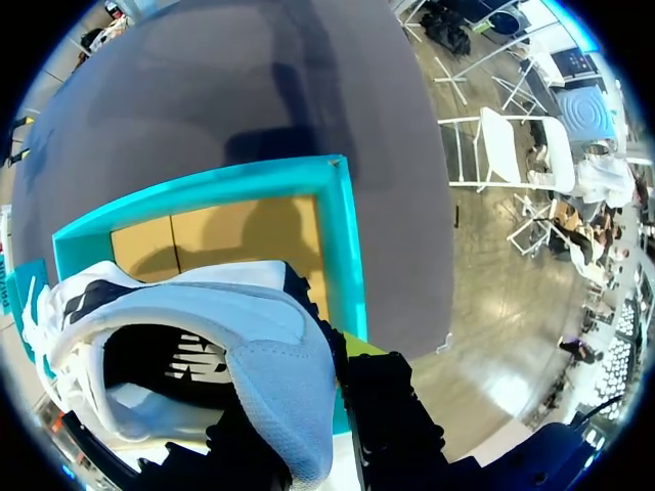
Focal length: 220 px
Prompt: I want to know how far pixel (x=489, y=266) is from pixel (x=232, y=254). Answer in inches. Format: JSON
Response: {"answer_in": 71.4}

Prompt: depth from camera for pixel (x=478, y=144)
Answer in inches. Format: JSON
Response: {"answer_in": 47.7}

Prompt: Could you estimate how far pixel (x=432, y=207) is from the camera, in inches? Format: JSON
Response: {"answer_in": 12.8}

Prompt: distance from camera to pixel (x=489, y=266), in inches? Format: JSON
Response: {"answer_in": 54.1}

Prompt: Distance of pixel (x=232, y=254) from the lens, in inches? Format: JSON
Response: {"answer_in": 10.8}

Prompt: Depth to pixel (x=492, y=275), please. Answer in inches. Format: JSON
Response: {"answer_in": 55.0}

